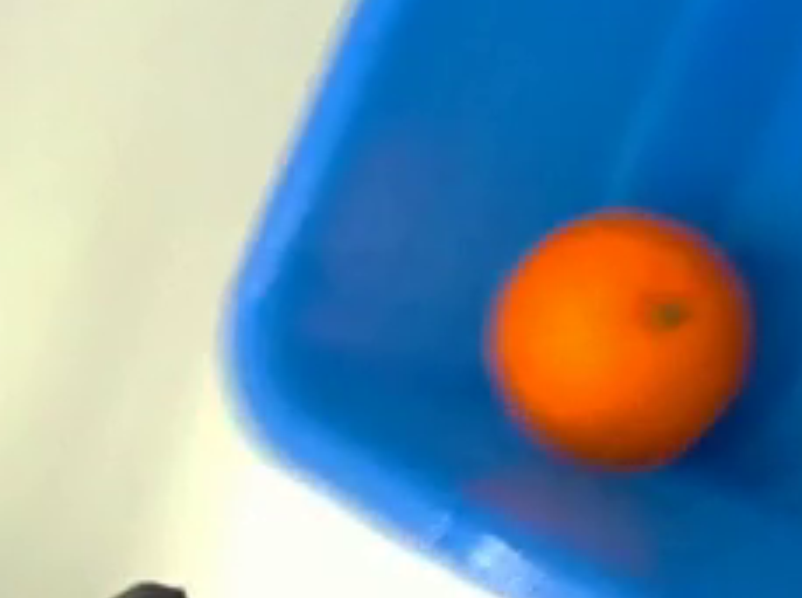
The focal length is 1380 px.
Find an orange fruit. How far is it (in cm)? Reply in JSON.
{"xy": [621, 319], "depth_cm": 38.5}
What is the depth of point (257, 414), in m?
0.378
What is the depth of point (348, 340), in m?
0.400
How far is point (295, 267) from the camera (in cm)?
38.3
